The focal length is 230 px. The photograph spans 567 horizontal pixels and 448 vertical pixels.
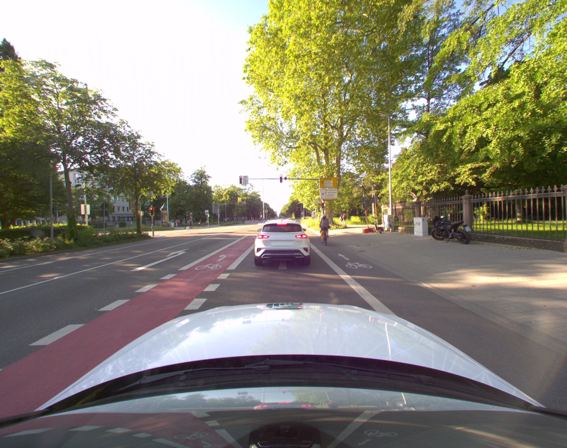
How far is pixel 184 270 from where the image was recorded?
6728 mm

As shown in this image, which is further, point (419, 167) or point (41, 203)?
point (41, 203)

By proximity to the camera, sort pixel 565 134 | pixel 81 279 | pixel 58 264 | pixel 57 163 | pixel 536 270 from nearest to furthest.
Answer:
pixel 536 270, pixel 81 279, pixel 565 134, pixel 58 264, pixel 57 163

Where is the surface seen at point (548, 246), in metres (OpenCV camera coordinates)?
(8.28, 0.69, 7.15)

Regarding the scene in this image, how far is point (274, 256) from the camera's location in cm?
675

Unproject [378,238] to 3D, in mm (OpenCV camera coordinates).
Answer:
(5610, 834, 13393)

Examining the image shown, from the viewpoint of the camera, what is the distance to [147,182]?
2193 centimetres

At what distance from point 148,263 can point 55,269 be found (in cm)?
298

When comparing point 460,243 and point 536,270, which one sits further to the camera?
point 460,243

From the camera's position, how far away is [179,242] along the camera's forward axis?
15.3 metres

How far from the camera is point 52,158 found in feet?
43.4

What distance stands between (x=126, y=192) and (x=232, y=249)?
17.8 metres

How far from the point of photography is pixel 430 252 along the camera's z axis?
8.37 metres

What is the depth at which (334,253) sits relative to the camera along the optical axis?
31.7 ft

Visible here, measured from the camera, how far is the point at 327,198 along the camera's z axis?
901 inches

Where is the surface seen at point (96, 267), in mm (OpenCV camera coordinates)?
(-6207, 1424, 7491)

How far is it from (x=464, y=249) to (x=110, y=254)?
15.2 m

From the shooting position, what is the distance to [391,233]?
1498 centimetres

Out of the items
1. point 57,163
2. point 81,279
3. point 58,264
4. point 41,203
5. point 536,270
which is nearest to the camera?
point 536,270

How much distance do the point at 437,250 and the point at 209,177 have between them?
63.2 meters

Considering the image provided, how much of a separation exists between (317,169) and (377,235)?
11149 mm

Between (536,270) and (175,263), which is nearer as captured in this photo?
(536,270)

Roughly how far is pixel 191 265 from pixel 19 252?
11007 mm
